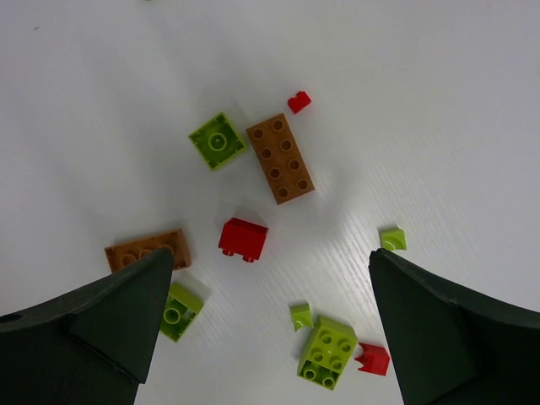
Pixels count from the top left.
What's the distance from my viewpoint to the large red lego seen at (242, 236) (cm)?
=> ~24.0 cm
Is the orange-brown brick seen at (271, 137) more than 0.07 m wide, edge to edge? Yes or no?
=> no
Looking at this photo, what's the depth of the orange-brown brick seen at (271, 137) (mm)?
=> ~252 mm
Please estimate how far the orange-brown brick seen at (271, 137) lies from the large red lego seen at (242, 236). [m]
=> ~0.078 m
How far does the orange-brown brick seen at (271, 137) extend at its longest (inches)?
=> ~2.5 in
